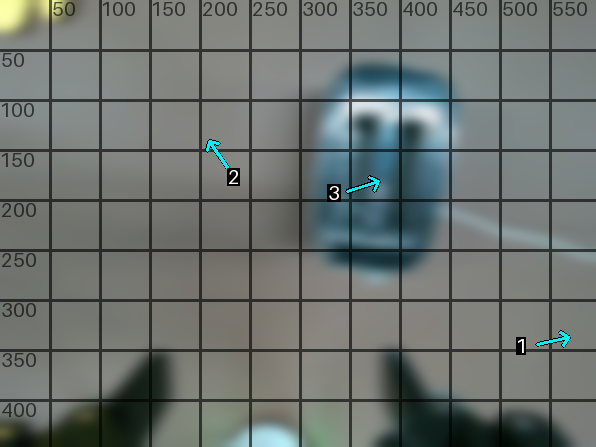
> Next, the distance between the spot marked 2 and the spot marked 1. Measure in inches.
They're about 29.0 inches apart.
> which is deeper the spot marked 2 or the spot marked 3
I'd go with the spot marked 2.
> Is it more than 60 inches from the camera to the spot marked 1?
No
